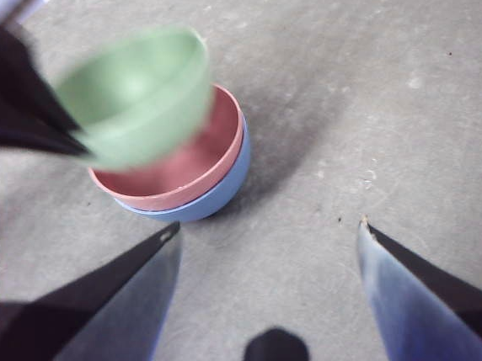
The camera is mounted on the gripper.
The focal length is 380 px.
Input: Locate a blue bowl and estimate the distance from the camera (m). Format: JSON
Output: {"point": [217, 193], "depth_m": 0.336}
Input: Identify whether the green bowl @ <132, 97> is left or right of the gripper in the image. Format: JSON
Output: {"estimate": "left"}
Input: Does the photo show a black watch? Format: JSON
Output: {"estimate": false}
